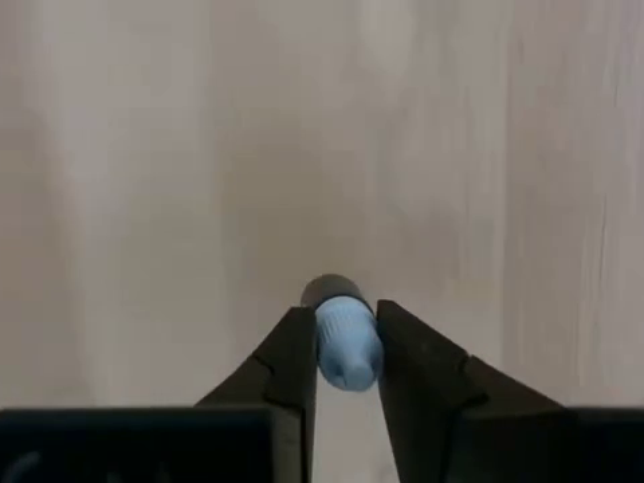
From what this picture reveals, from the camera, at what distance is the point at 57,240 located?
123mm

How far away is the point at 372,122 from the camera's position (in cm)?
12.9

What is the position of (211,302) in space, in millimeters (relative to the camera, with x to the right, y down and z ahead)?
(-34, 19, 132)

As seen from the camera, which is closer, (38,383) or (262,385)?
(262,385)

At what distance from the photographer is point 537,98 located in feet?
0.440

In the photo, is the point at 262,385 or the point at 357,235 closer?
the point at 262,385

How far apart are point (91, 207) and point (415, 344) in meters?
0.099

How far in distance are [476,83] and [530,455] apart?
4.50 inches

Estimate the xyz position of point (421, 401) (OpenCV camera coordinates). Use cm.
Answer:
(1.6, 2.6, 6.9)

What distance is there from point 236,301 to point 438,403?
0.082m

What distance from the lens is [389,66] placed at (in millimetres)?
126

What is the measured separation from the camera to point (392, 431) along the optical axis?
85mm

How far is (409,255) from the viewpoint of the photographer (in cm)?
13.8

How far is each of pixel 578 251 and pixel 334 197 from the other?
8.4cm

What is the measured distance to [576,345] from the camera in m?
0.152

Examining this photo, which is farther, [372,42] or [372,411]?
[372,411]

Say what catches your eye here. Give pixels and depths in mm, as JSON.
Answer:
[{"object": "tiny pale-blue food coloring bottle", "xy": [346, 334], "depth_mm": 86}]

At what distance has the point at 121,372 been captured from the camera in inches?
5.22
